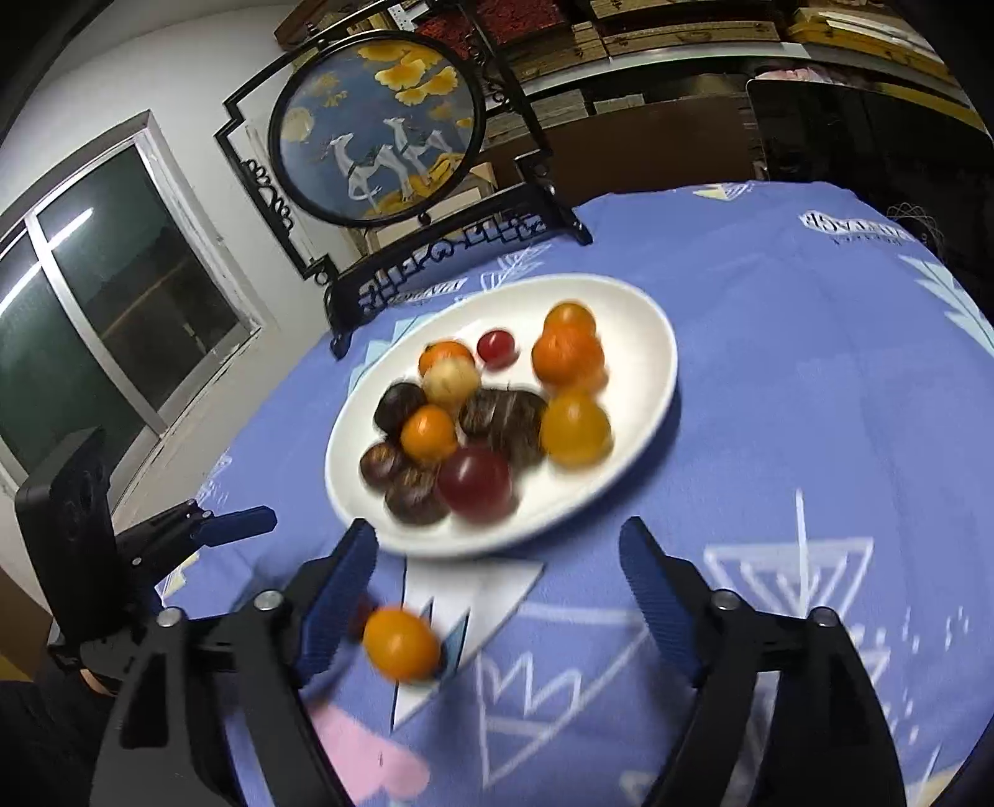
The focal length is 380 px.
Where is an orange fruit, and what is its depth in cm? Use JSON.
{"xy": [429, 441], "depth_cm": 23.4}
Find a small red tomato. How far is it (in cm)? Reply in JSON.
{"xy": [498, 351], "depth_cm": 29.1}
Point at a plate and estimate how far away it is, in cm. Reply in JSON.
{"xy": [633, 326], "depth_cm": 24.6}
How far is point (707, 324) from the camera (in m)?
0.25
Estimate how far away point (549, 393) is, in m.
0.24
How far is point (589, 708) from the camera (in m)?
0.12
